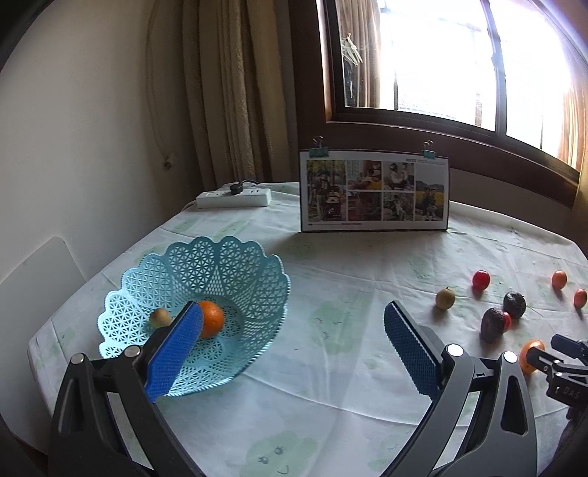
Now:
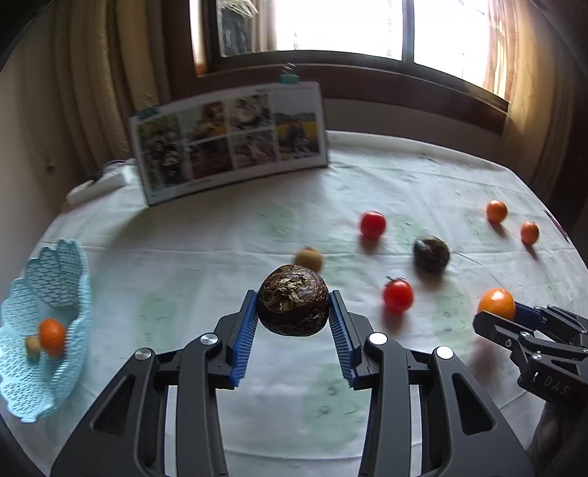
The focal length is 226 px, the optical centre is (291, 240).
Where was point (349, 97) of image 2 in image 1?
[454, 166]
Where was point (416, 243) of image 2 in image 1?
[506, 296]
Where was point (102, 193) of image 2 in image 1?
[240, 206]
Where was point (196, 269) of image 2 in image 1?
[364, 291]
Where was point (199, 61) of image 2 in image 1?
[327, 108]
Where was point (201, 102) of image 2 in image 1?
[365, 158]
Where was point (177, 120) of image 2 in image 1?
[344, 167]
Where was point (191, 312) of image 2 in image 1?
[365, 321]
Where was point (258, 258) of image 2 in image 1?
[410, 292]
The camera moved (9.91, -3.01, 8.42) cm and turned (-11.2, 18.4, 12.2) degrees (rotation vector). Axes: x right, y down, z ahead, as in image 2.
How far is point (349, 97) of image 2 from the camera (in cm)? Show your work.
In image 1: (454, 166)
Lens distortion: too large to triangulate
Depth ≈ 58.7 cm
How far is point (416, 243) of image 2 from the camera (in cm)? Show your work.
In image 1: (506, 296)
Lens distortion: too large to triangulate
Depth ≈ 19.8 cm
